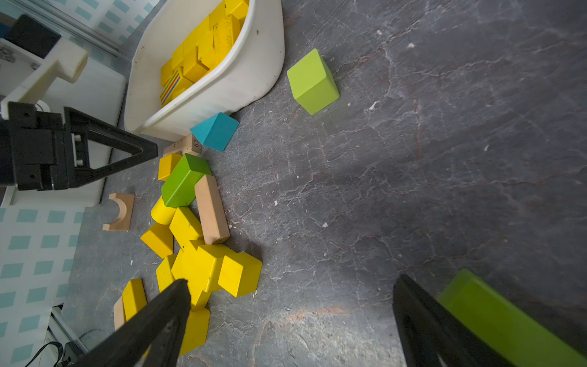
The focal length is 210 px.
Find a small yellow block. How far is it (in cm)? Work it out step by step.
Position in the image: (241, 266)
Edge pixels: (220, 270), (258, 279)
Apparent size = √((258 − 220)² + (279 − 270)²) = 39 px
Actual size ≈ 3.4 cm
Distance from the camera = focal length × actual size / apparent size = 210 × 3.4 / 39 = 18.3 cm
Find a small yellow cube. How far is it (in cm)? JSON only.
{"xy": [198, 319], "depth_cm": 20.7}
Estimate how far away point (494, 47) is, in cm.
12.7
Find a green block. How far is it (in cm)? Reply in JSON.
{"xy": [315, 90], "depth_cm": 16.4}
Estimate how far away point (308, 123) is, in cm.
19.3
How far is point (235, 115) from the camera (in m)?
0.254
